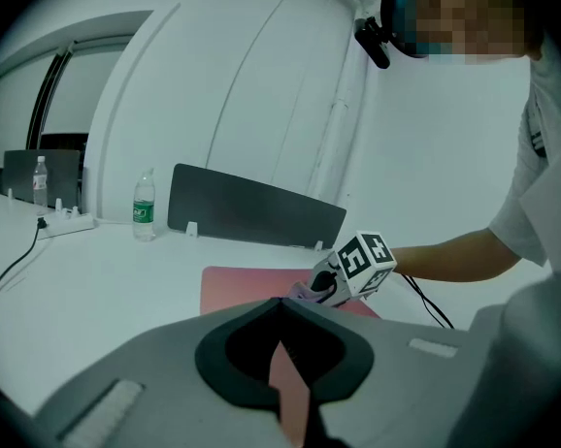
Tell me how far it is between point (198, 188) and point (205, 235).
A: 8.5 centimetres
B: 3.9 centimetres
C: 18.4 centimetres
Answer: C: 18.4 centimetres
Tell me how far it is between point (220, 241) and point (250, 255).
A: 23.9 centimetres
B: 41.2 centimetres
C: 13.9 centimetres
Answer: C: 13.9 centimetres
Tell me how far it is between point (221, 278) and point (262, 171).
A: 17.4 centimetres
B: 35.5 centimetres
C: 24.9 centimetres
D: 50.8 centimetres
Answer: D: 50.8 centimetres
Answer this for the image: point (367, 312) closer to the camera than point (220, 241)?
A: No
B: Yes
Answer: B: Yes
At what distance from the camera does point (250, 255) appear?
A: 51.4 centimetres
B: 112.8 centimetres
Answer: A: 51.4 centimetres
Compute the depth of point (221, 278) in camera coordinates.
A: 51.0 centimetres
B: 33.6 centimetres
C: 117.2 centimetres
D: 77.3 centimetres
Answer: B: 33.6 centimetres
